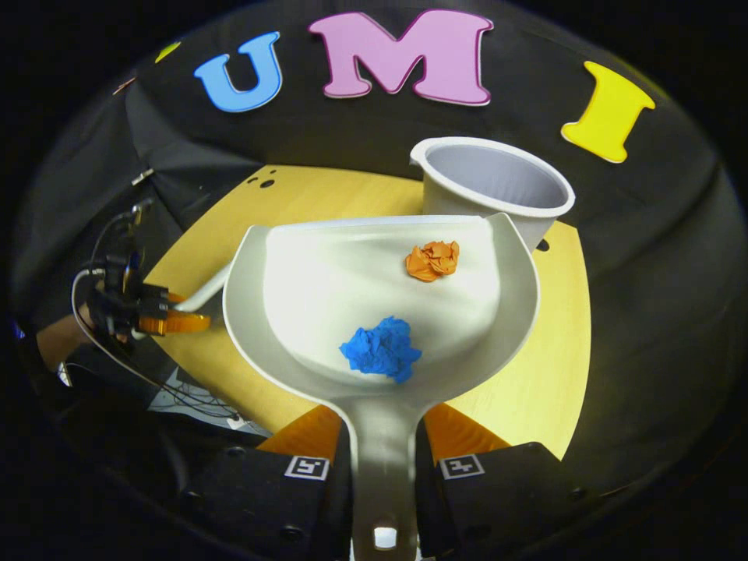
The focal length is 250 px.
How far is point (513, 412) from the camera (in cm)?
27.8
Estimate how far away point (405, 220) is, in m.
0.18
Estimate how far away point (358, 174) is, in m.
0.59
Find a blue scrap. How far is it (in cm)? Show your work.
Location: (377, 351)
Endpoints: (351, 368), (410, 342)
Apparent size = √((410 - 351)² + (368 - 342)²) = 64 px
Real size ≈ 4.1 cm
Distance = focal length × real size / apparent size = 250 × 4.1 / 64 = 16.0 cm
